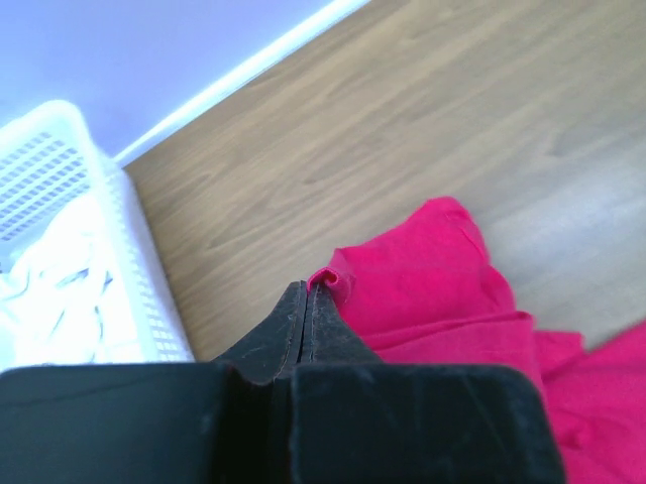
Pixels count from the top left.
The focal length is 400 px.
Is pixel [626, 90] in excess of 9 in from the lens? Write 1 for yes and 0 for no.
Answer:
1
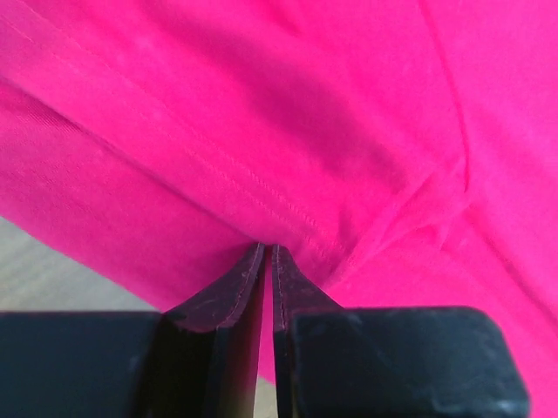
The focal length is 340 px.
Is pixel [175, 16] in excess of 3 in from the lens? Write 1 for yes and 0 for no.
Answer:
1
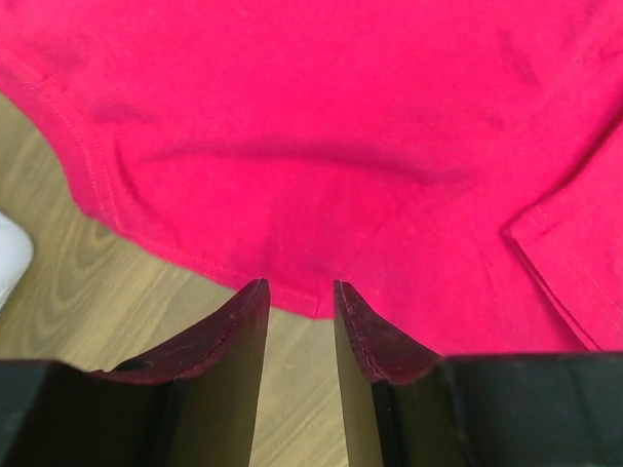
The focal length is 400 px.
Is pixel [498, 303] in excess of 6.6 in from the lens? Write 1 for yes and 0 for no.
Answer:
1
